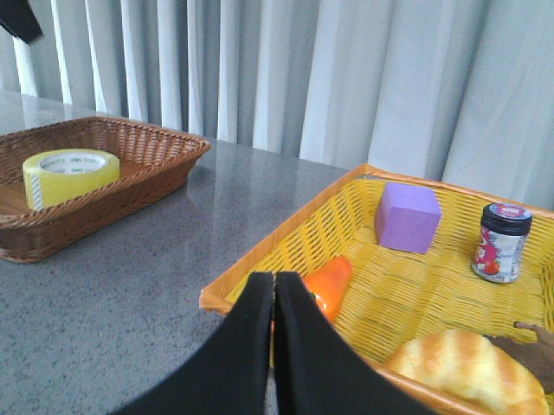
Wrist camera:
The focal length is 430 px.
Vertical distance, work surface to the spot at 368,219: 0.6 inches
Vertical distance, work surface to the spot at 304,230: 2.5 inches
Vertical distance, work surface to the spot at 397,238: 1.0 inches
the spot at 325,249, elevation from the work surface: 1.1 inches
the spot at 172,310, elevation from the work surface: 0.0 inches
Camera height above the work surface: 10.7 inches
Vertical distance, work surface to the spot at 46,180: 1.8 inches
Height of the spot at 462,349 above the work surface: 2.4 inches
